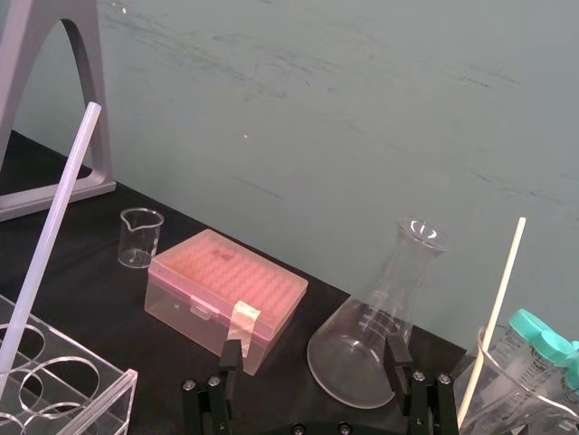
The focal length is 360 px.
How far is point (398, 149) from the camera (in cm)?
61.1
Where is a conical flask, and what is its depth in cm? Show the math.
Pixel: (346, 346)
Edge pixels: (339, 400), (406, 217)
Size in the image = √((406 − 339)² + (400 − 217)²) = 195 px
Actual size ≈ 15.6 cm
Depth = focal length × actual size / size in the image = 360 × 15.6 / 195 = 28.8 cm
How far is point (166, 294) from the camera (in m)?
0.29
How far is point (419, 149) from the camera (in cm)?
60.0
